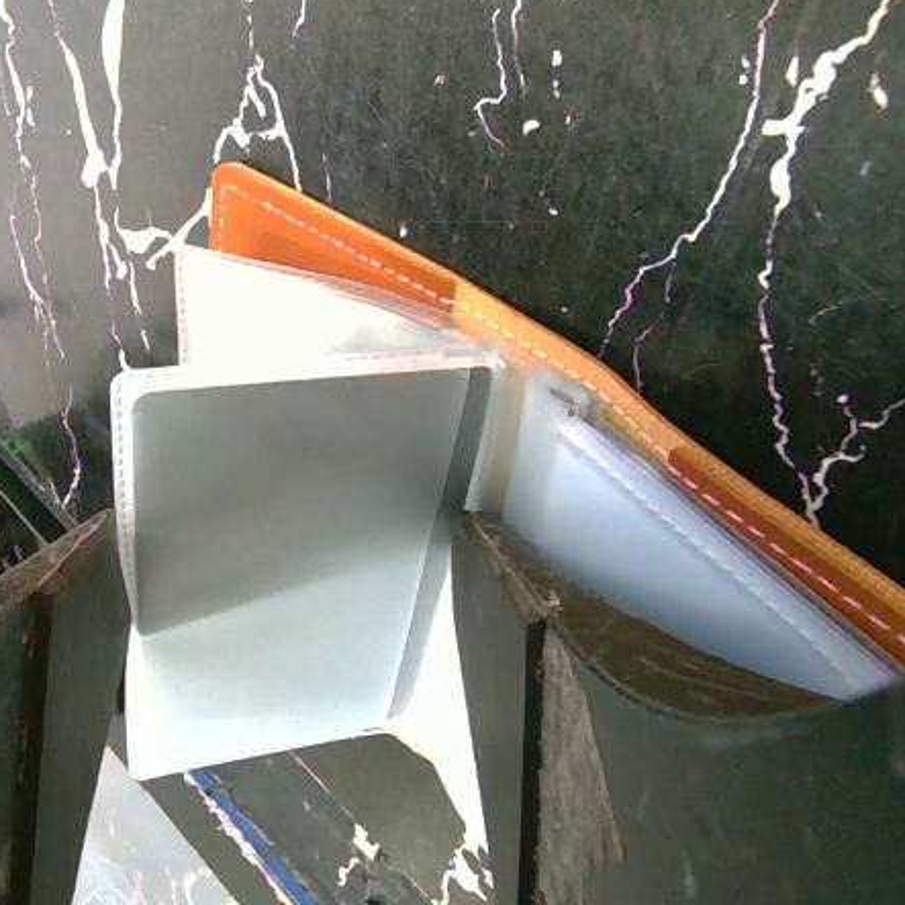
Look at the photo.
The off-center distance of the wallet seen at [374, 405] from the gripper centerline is 1.3 centimetres right.
